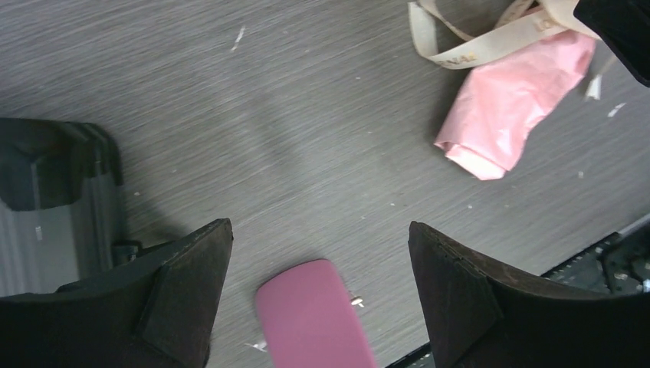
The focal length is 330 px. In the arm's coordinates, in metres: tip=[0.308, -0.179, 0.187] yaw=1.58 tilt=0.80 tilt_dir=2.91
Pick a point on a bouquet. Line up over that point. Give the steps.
Bouquet: at (510, 100)
Where the gripper would land: (277, 186)
Offset right in the image ≈ 0.226 m
Offset up in the image ≈ 0.086 m
Image right, in the arm's axes = (cos(yaw), sin(yaw)) = (cos(1.58), sin(1.58)) = (-0.009, 1.000)
Image up, in the arm's axes = (-sin(yaw), cos(yaw)) = (-1.000, -0.009)
Move = offset right · image right + offset up · image up = 0.226 · (-0.009, 1.000) + 0.086 · (-1.000, -0.009) = (-0.088, 0.225) m
Goal = tip + move = (0.308, -0.179) + (-0.088, 0.225) = (0.220, 0.046) m
Distance to move = √((-0.088)² + 0.225²) = 0.242 m
Already lined up (within 0.02 m)? 0.242 ≥ 0.02, so no
